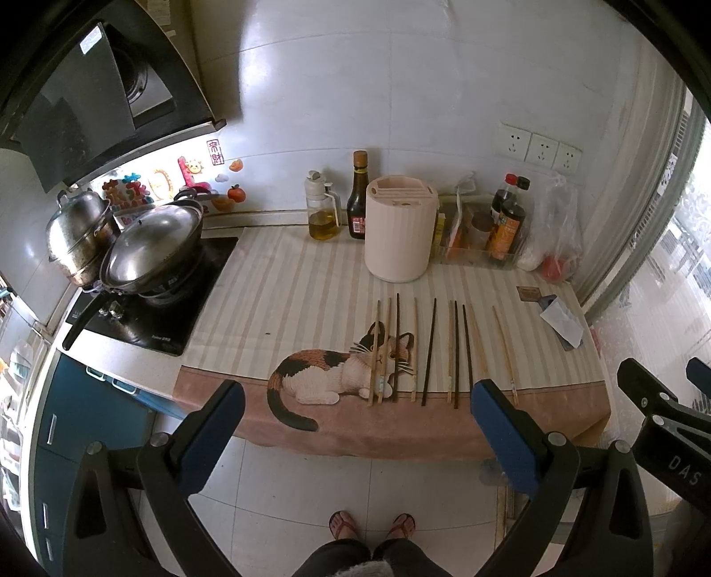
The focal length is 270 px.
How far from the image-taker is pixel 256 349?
53.4 cm

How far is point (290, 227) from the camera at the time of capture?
30.11 inches

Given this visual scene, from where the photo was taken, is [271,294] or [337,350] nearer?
[337,350]

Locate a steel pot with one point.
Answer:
(80, 235)

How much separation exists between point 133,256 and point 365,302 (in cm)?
58.2

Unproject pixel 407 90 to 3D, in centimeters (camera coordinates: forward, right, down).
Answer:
(45.6, 10.7, -45.1)

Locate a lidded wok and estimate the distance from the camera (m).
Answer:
(151, 249), 0.514 m

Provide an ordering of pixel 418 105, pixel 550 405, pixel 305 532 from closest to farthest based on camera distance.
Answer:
1. pixel 550 405
2. pixel 418 105
3. pixel 305 532

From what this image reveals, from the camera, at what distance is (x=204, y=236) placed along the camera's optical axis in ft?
2.518

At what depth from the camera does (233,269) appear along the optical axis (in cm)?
67.5

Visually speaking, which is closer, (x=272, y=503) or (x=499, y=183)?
(x=499, y=183)

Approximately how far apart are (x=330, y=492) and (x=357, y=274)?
0.925 meters

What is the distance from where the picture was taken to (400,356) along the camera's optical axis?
1.706ft

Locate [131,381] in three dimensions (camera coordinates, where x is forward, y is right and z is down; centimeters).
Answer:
(47.2, -54.9, 19.9)

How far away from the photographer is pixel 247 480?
3.148ft

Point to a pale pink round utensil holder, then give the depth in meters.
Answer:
(400,229), 0.510 meters

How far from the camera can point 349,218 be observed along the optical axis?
67.4 cm

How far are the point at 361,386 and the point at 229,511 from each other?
105.6 centimetres

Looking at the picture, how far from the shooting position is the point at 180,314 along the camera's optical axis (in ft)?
1.919

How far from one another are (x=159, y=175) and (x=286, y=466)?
1.228 metres
